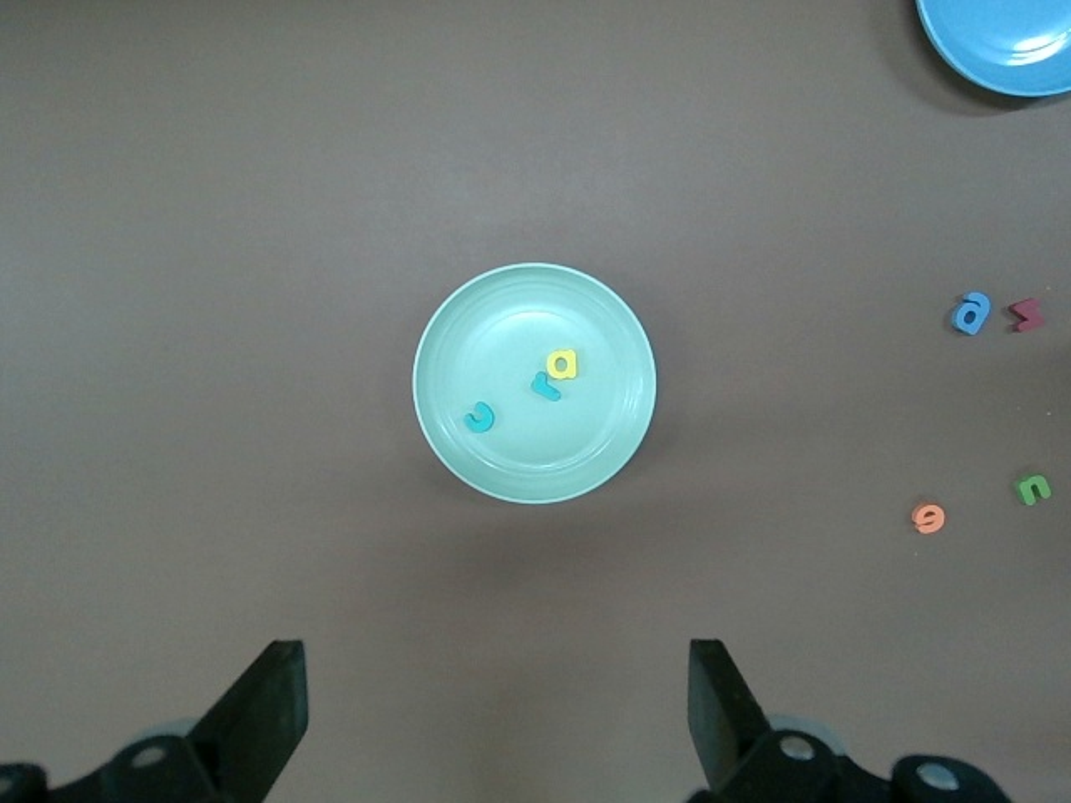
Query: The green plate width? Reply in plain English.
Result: The real-world width of the green plate is close to 19.6cm.
